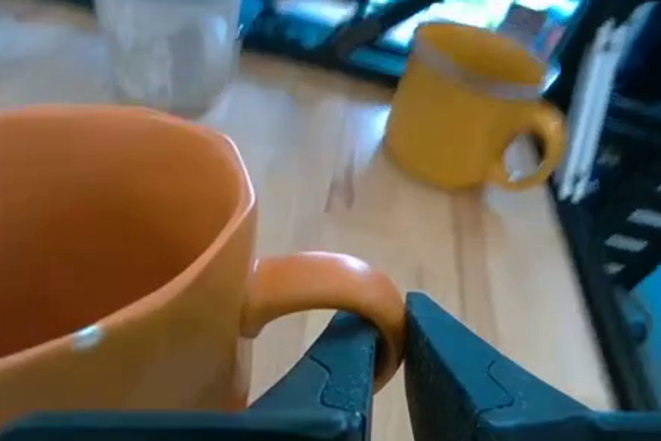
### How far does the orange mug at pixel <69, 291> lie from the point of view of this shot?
13.2 centimeters

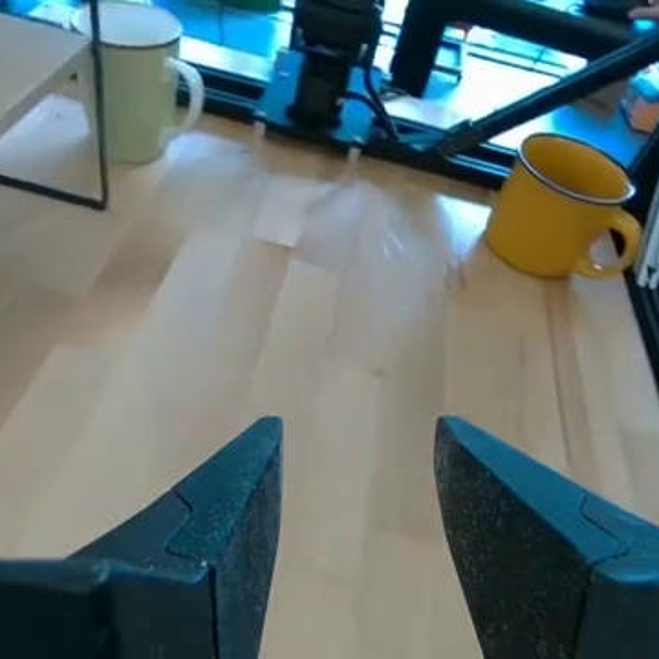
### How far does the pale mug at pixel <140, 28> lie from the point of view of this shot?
51.4 centimeters

